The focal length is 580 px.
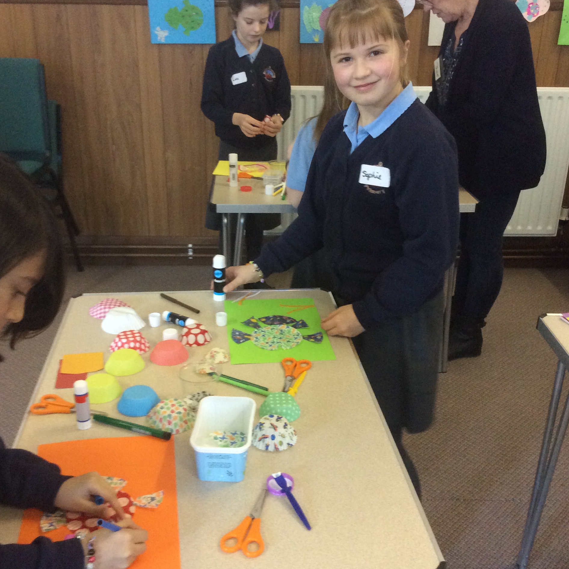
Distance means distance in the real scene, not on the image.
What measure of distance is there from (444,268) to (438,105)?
1.36 meters

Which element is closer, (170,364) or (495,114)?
(170,364)

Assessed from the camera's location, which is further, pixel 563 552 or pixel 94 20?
pixel 94 20

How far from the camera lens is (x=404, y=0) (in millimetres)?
1915

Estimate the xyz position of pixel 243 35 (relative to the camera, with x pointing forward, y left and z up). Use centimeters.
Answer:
(275, 20, 118)

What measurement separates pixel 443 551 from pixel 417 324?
711mm

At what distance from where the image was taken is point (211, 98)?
2860mm

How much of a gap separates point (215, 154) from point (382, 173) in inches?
89.8

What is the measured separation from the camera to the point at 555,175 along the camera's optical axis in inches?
129

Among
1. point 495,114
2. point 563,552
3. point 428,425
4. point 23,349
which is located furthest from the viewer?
point 23,349

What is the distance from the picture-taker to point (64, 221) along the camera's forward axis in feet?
10.9

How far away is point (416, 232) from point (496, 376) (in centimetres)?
149

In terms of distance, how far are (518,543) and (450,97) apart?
1.55 metres

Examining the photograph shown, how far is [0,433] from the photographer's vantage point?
2.00 m

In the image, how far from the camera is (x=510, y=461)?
75.8 inches

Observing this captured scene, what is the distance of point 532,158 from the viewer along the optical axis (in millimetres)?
2208

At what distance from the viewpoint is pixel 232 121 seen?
281 cm

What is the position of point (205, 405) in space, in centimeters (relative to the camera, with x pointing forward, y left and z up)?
(90, 12, -19)

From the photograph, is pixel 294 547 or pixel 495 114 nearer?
pixel 294 547

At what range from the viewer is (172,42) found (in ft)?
10.1

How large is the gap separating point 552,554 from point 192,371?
1.20 m

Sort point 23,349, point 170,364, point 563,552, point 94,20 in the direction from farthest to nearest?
point 94,20 → point 23,349 → point 563,552 → point 170,364

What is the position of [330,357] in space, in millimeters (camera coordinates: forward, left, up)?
(1122, -88, -140)
